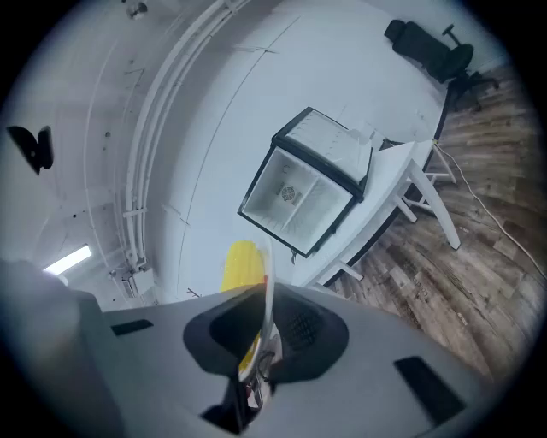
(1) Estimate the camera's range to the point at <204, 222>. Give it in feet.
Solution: 5.5
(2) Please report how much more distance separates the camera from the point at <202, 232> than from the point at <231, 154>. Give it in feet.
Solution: 1.4
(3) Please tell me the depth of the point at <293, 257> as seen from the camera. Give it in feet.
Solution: 3.3
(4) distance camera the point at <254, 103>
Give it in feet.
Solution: 3.6
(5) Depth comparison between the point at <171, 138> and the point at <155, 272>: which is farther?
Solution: point at <155, 272>
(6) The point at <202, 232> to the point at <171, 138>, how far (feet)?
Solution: 4.9
